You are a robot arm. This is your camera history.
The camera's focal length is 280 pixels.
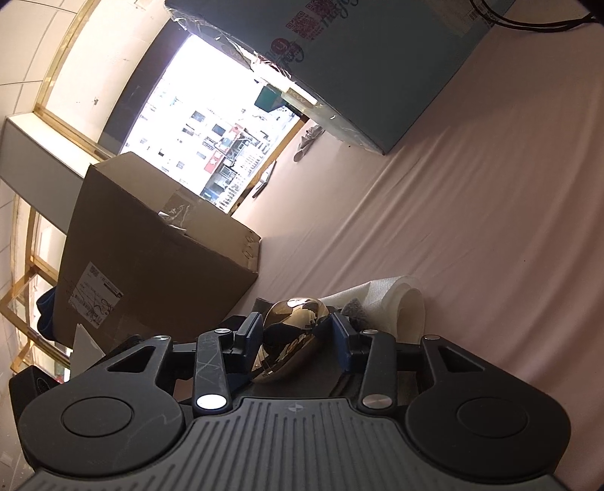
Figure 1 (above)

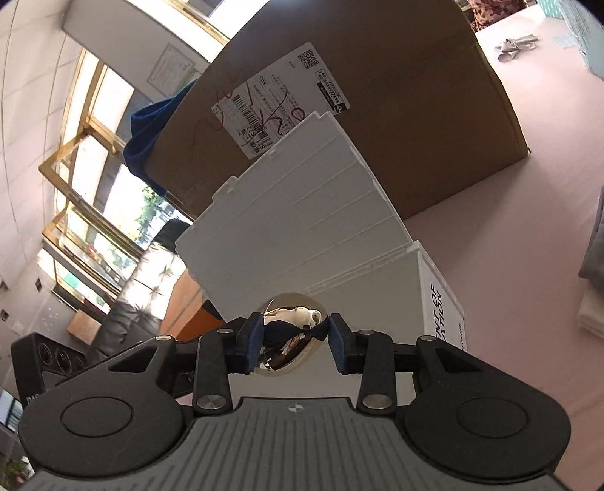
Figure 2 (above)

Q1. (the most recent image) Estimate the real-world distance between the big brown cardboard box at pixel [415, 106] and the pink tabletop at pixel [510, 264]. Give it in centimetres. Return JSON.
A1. {"result_cm": 16.9}

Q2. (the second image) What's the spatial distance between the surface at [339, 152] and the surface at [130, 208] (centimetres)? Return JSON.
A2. {"result_cm": 371.7}

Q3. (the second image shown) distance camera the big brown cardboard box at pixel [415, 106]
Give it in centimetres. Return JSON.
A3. {"result_cm": 22.4}

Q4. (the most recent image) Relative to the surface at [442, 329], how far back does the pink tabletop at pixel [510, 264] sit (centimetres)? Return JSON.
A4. {"result_cm": 4.2}

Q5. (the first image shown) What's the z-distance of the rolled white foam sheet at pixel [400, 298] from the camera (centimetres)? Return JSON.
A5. {"result_cm": 12.6}

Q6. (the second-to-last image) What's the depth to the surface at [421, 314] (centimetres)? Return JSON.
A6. {"result_cm": 12.6}

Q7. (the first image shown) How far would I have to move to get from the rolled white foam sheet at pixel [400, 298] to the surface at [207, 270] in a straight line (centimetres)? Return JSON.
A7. {"result_cm": 30.2}

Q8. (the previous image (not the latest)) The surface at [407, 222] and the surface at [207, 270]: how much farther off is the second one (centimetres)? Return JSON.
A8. {"result_cm": 19.5}

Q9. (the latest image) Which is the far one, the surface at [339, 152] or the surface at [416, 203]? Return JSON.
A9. {"result": "surface at [416, 203]"}

